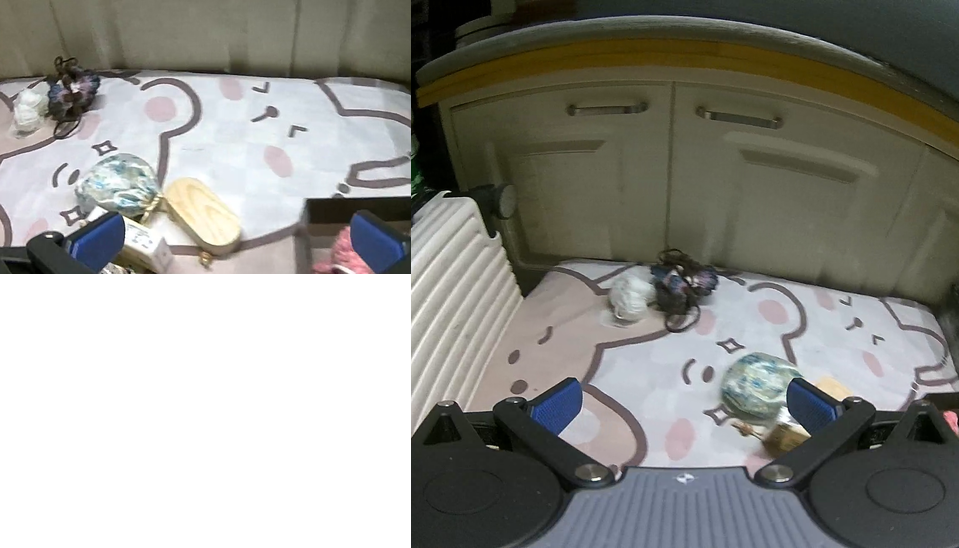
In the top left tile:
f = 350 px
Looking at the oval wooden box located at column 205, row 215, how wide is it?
4.9 centimeters

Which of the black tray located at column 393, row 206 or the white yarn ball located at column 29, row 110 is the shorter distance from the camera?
the black tray

